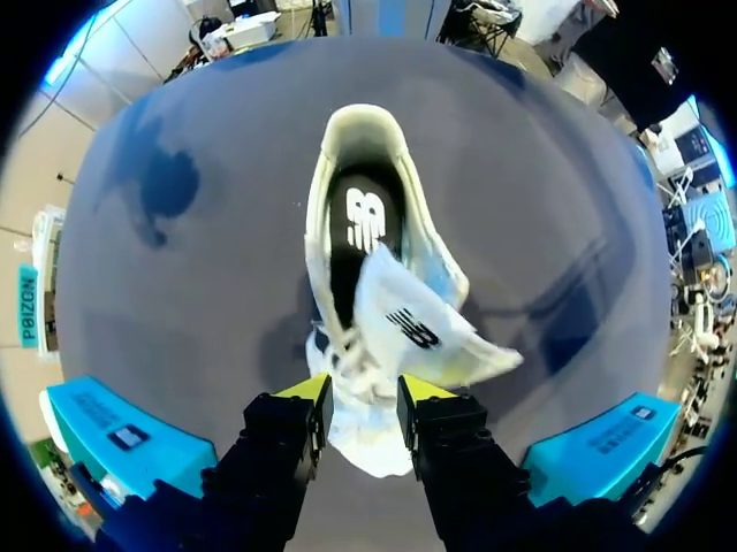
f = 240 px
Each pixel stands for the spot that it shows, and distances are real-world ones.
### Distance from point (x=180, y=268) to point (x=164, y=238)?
Approximately 56 millimeters.

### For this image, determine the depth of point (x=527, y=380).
Approximately 219 millimeters.

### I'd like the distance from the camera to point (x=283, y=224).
Approximately 229 millimeters.

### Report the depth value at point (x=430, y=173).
Approximately 235 millimeters.

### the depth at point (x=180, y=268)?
Approximately 224 millimeters.

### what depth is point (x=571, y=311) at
Approximately 225 millimeters.

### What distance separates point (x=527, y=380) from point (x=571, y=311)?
Approximately 106 millimeters.

